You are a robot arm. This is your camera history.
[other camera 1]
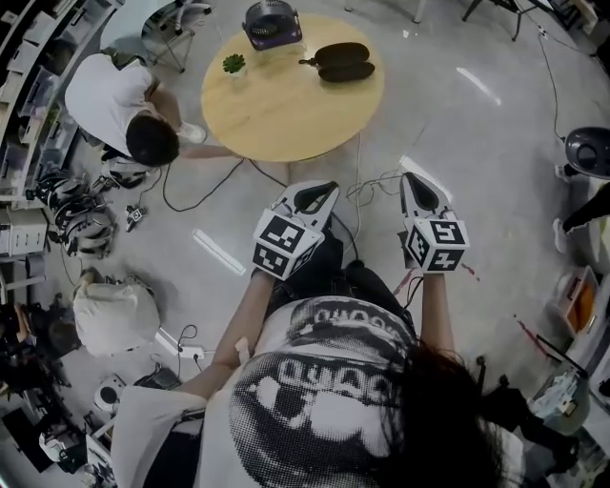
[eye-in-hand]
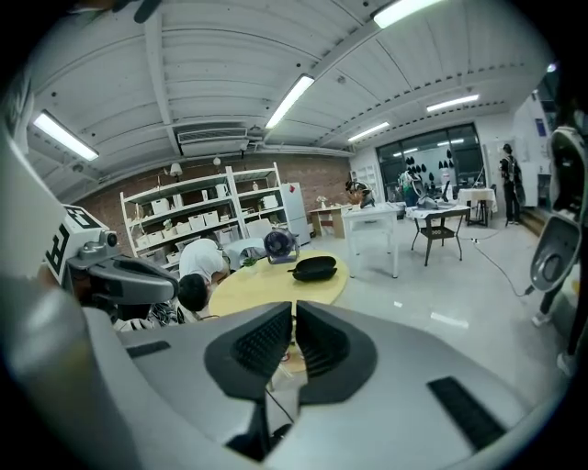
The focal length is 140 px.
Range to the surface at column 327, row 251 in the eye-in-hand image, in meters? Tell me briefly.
Approximately 2.65 m.
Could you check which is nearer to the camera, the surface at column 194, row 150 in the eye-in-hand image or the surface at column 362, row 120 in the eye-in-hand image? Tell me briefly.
The surface at column 194, row 150 in the eye-in-hand image.
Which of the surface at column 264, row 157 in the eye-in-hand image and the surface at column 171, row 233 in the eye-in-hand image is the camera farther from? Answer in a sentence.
The surface at column 264, row 157 in the eye-in-hand image lies farther out.
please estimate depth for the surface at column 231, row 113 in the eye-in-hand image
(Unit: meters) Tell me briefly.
Roughly 1.86 m from the viewpoint.
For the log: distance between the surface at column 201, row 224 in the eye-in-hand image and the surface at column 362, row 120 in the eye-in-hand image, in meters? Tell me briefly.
4.15 m
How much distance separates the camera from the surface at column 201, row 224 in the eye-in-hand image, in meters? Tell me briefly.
Approximately 2.13 m.
